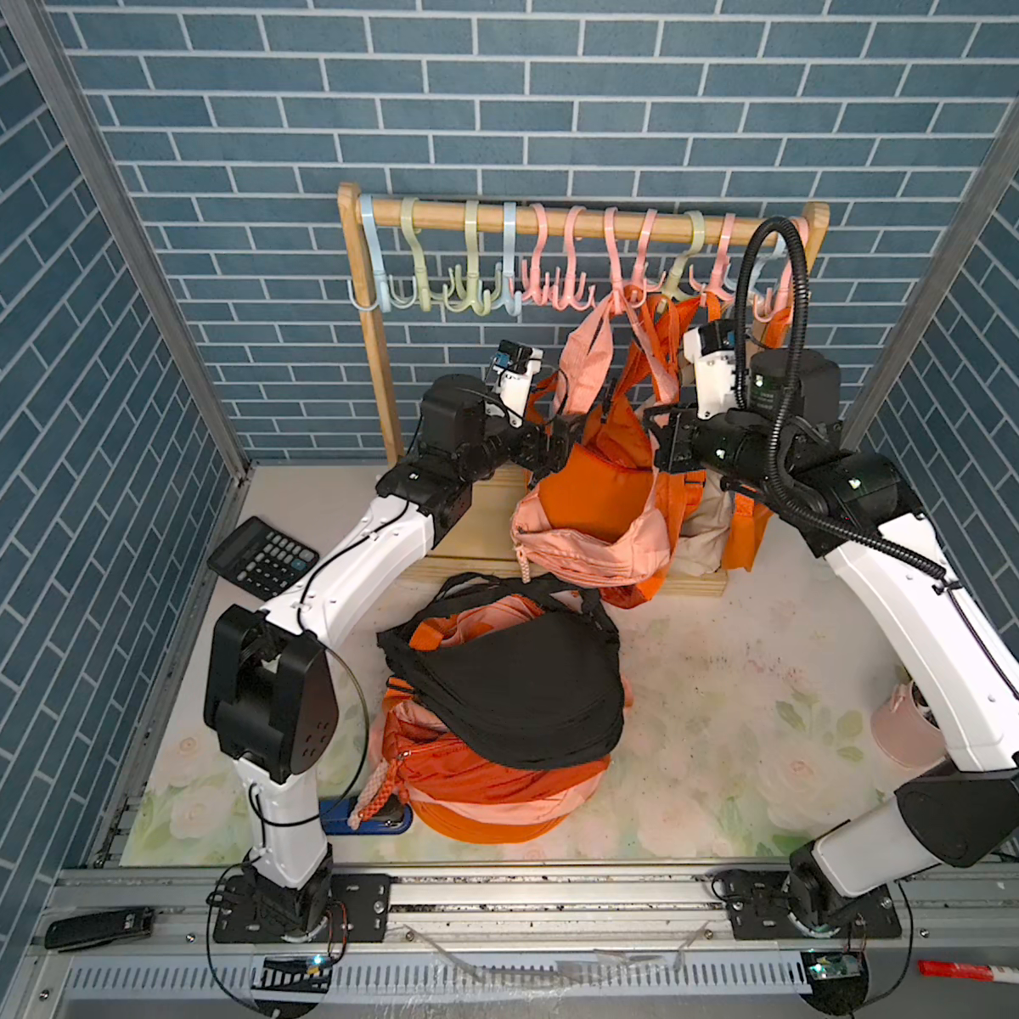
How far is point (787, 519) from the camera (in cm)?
50.5
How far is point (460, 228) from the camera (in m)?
0.701
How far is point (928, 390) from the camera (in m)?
1.007
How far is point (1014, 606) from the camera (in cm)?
83.6
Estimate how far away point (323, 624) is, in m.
0.502
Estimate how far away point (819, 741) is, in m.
0.894
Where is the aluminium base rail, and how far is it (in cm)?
(1000, 946), 76.7 cm
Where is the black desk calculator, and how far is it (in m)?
(256, 558), 1.057 m
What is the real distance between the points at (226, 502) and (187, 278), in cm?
43.3
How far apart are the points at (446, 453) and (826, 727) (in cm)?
69.6
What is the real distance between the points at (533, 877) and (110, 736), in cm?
62.0
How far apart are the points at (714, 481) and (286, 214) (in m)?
0.732
